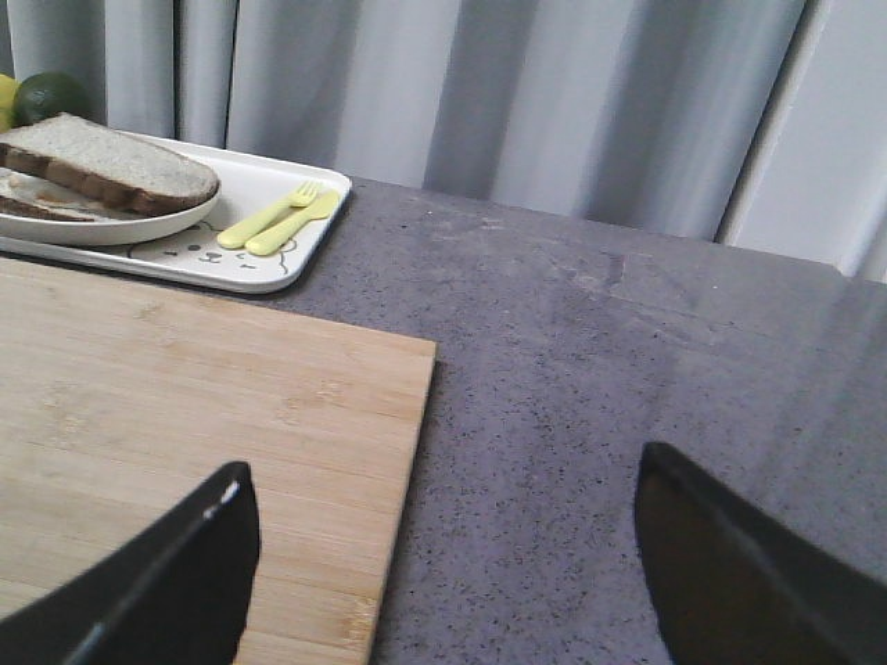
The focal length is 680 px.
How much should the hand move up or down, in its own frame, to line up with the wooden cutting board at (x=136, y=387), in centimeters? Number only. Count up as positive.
-8.8

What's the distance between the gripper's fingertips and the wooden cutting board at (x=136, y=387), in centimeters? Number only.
28.8

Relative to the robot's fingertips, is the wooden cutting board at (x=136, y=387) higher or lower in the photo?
higher

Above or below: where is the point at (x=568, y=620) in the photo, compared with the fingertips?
below

